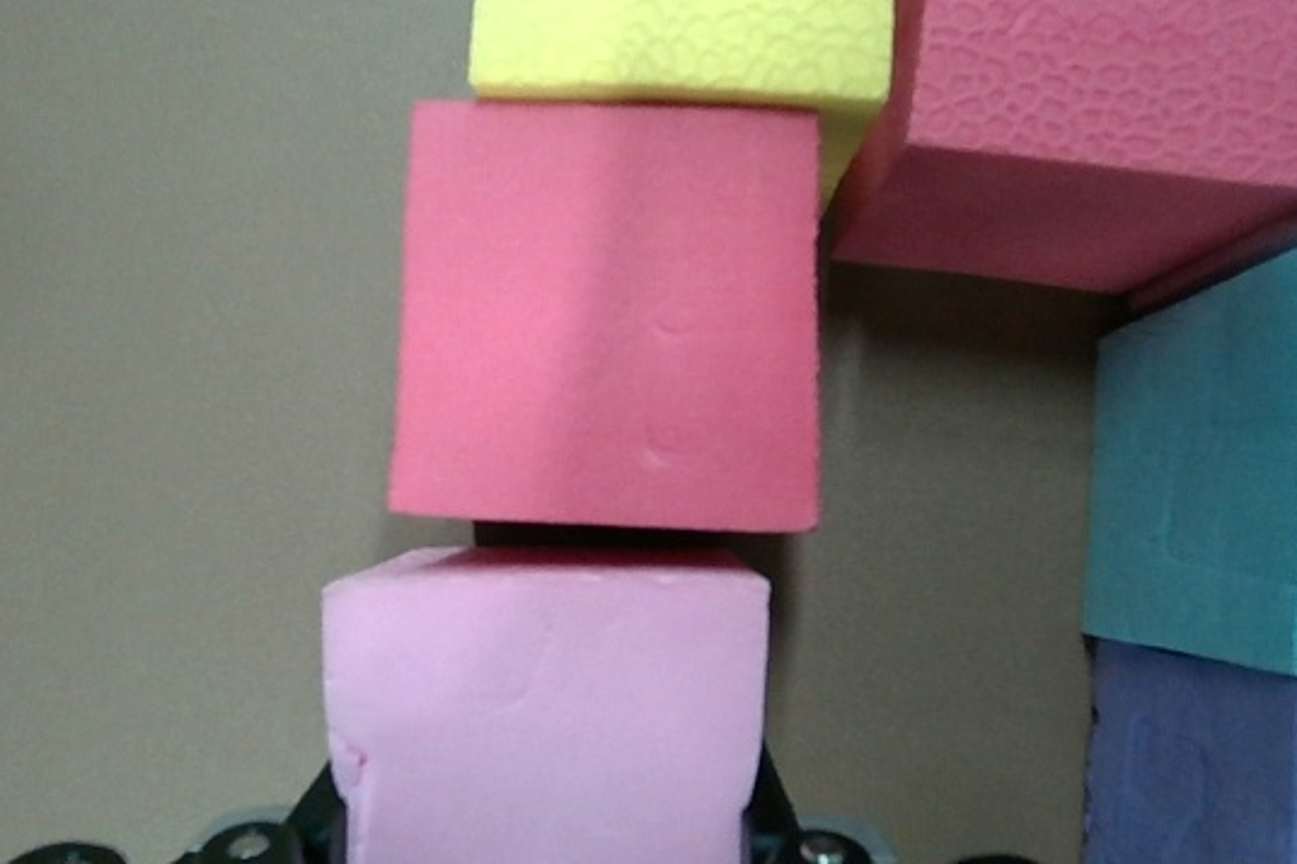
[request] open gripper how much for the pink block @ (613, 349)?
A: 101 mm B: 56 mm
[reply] B: 56 mm
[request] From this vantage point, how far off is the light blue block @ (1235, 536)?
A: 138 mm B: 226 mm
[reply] A: 138 mm
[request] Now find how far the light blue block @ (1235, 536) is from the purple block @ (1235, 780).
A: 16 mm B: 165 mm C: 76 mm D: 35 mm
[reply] D: 35 mm
